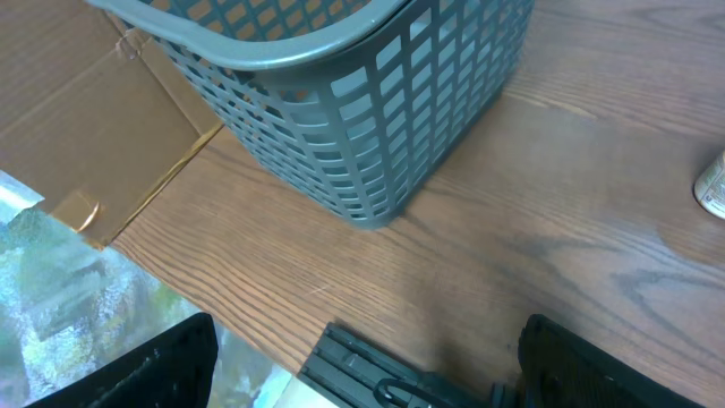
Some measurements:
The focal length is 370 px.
**Question:** fingertips—the basket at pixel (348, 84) distance? Reply in plain English.
**Answer:** The Euclidean distance from the gripper fingertips to the basket is 172 mm.

